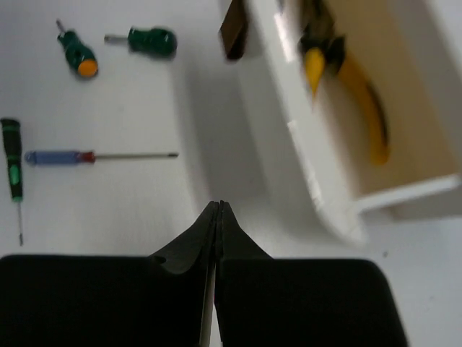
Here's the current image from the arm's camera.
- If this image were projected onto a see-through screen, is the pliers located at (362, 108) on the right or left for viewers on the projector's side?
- right
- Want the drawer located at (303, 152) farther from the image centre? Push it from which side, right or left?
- left
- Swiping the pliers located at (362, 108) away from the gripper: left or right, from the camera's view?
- right
